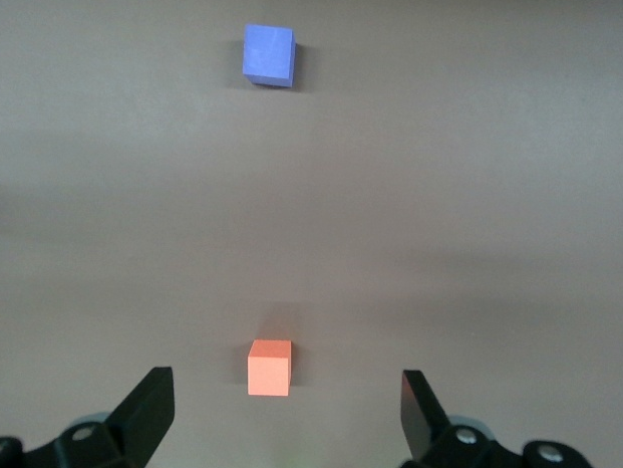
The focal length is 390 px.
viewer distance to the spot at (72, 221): 23.5 inches
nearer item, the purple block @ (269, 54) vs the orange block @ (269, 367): the purple block
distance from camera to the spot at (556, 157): 22.3 inches
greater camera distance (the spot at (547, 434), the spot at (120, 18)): the spot at (547, 434)
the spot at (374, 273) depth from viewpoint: 23.9 inches
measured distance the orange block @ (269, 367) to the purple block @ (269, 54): 17.1 inches
